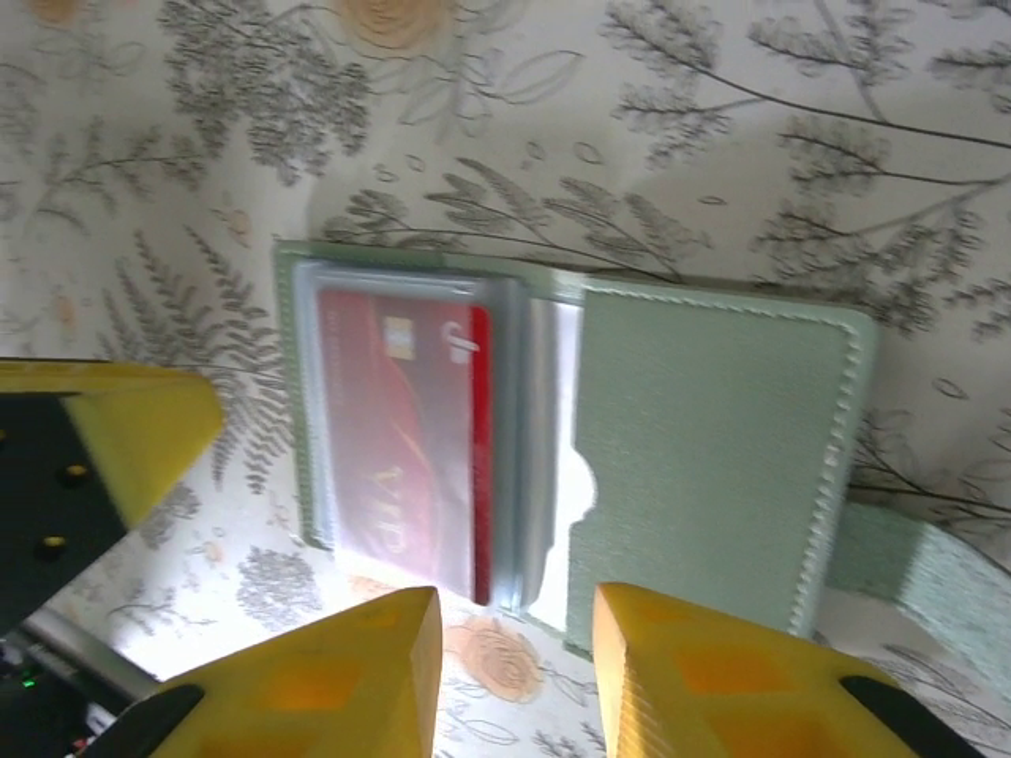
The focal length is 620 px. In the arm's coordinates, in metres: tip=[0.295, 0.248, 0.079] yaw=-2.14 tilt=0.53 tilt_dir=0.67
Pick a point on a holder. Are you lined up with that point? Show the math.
Holder: pixel (711, 458)
Where the gripper would land: (645, 460)
Error right in the image: about 0.015 m
Error up in the image: about 0.002 m
Image right, in the arm's axes = (cos(yaw), sin(yaw)) = (cos(-2.14), sin(-2.14)) = (-0.539, -0.842)
Image up, in the arm's axes = (-sin(yaw), cos(yaw)) = (0.842, -0.539)
Move = error right * image right + error up * image up = 0.015 * (-0.539, -0.842) + 0.002 * (0.842, -0.539) = (-0.006, -0.014) m
New position = tip + move = (0.295, 0.248) + (-0.006, -0.014) = (0.289, 0.234) m
Length of the move = sqrt((-0.006)^2 + (-0.014)^2) = 0.015 m
Lined up (within 0.02 m)? 0.015 < 0.02, so yes
